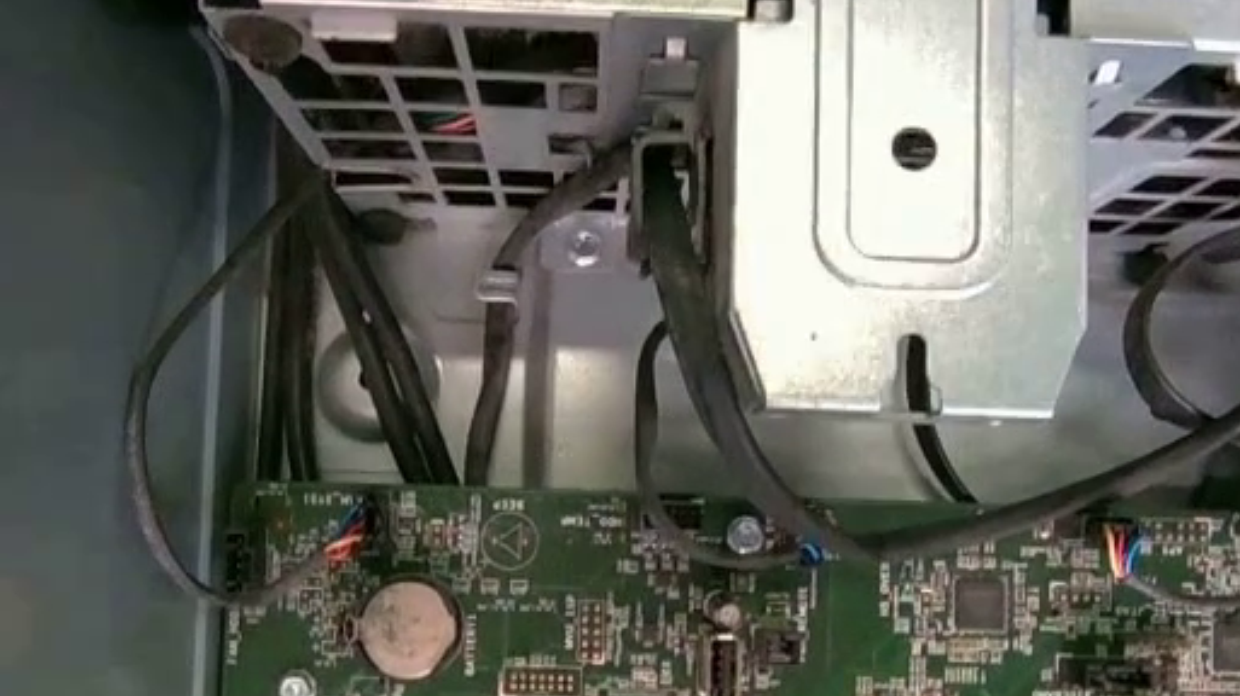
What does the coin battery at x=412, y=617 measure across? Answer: About 0.9 inches.
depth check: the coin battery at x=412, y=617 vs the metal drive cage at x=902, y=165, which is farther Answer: The coin battery.
